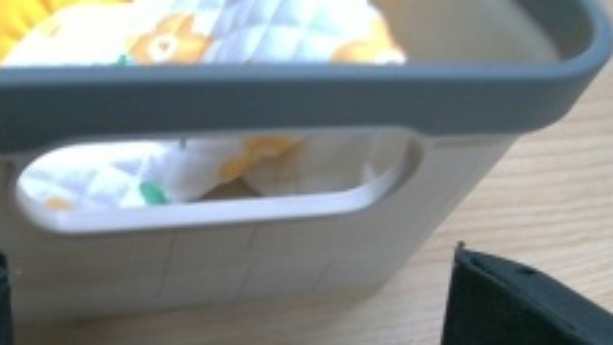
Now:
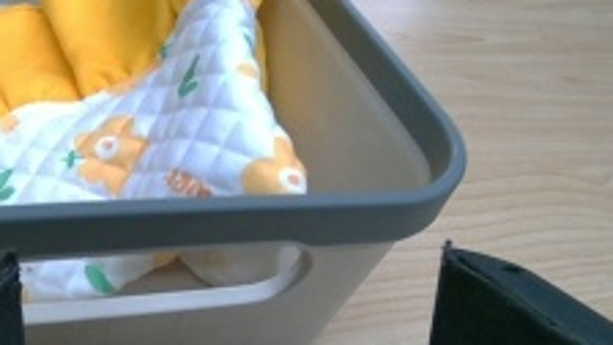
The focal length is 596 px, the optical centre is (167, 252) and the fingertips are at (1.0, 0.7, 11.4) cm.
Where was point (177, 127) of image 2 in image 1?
[247, 15]
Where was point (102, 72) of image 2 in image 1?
out of view
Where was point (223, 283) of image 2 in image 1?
[305, 192]
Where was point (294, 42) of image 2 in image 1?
out of view
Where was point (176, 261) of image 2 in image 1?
[241, 180]
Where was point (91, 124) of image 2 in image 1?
[144, 25]
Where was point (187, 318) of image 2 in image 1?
[265, 232]
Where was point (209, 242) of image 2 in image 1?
[295, 125]
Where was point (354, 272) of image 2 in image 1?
[467, 175]
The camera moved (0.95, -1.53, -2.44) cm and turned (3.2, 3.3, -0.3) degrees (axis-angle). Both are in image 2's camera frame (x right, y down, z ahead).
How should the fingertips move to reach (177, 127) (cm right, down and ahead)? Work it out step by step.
Match in image 1: (247, 15)
Lens distortion: small
Corrected for the turn = (247, 15) rotated by (-3.2, -3.3, 0.3) degrees = (212, 54)
Parallax in y = 54 - 127 = -73 px
Pixels from centre = 54 - 252 = -198 px
Depth = (focal length · move down - pixels from centre · move ahead) / parallax = (596 · (-1.53) - (-198) · (-2.44)) / (-73) = (-911.88 - 483.12) / (-73) = -1395 / (-73) = 19.1 cm
Right of the camera = (x - centre x) · depth / focal length = (177 - 167) · 19.1 / 596 = 0.3 cm
Down from the camera = (y - centre y) · depth / focal length = (127 - 252) · 19.1 / 596 = -4.0 cm
From the fingertips = (right, down, depth) - fingertips = (0.3, -4.0, 19.1) - (1.0, 0.7, 11.4) = (-0.7, -4.7, 7.7) cm
Between the fingers? no
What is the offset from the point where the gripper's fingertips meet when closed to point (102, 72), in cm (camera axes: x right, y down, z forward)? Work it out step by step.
Match in image 1: out of view, so can't triangulate
Estimated depth ≈ 23.5 cm
Right of the camera = (x - centre x) · depth / focal length = (102 - 167) · 23.5 / 596 = -2.6 cm
Down from the camera = (y - centre y) · depth / focal length = (72 - 252) · 23.5 / 596 = -7.1 cm
From the fingertips = (right, down, depth) - fingertips = (-2.6, -7.1, 23.5) - (1.0, 0.7, 11.4) = (-3.6, -7.8, 12.1) cm
Between the fingers? no
